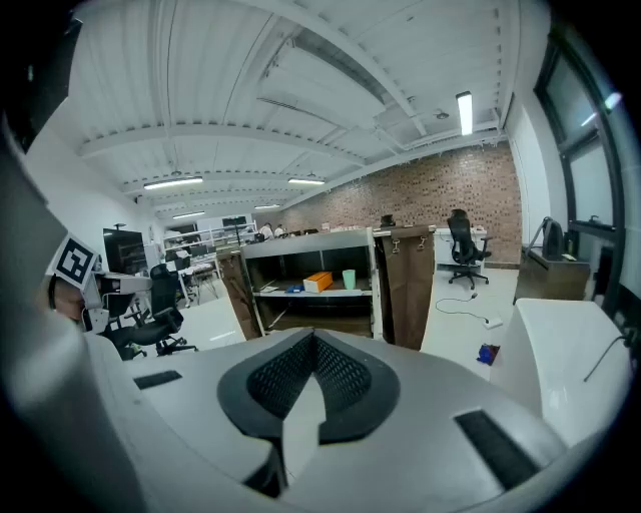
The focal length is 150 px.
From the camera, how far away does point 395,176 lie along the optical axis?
3305mm

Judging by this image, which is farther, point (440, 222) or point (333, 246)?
point (440, 222)

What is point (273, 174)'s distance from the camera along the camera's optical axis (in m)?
3.850

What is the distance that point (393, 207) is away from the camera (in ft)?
11.652

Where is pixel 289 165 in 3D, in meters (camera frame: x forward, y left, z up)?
(3.525, 0.695, 2.303)

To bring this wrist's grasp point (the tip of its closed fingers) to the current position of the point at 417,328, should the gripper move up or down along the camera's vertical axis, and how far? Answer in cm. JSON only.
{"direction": "down", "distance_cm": 34.9}

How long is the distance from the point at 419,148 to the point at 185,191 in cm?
610.3

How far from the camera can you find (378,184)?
368.2 centimetres

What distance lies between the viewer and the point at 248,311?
0.989 meters

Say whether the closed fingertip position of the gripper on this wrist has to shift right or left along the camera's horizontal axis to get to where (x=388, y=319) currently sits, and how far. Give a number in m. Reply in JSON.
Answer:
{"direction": "right", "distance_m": 0.397}

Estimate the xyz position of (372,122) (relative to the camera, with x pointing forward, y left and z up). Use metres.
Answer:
(1.692, -0.792, 1.911)

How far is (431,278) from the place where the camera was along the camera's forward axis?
2.068ft

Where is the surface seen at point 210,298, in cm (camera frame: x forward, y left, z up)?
(294.7, 239.9, -96.5)

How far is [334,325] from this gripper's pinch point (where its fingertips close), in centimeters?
96.1

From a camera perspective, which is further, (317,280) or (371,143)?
(371,143)

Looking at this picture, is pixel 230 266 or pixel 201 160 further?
pixel 201 160

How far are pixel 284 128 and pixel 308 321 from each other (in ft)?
9.285

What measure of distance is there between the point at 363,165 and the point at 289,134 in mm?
2318

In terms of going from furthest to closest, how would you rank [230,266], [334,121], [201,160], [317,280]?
[201,160], [334,121], [230,266], [317,280]

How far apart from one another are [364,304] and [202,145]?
10.796ft

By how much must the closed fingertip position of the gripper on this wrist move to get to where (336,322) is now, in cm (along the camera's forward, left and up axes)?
(88.4, -13.8, -40.8)

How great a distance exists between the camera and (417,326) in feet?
2.288

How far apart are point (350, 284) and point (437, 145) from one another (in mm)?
3810

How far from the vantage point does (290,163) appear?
343.6 cm

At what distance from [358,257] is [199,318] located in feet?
8.878

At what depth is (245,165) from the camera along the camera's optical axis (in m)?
3.035

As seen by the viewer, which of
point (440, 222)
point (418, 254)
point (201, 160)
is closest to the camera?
point (418, 254)
